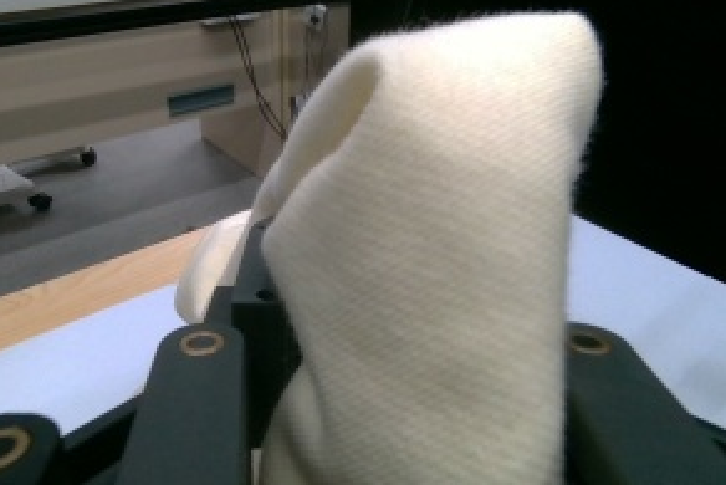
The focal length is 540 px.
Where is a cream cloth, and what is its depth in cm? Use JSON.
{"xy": [413, 192], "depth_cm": 6.0}
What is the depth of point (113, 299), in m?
0.48
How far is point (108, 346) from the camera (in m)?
0.41
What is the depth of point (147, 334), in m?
0.42
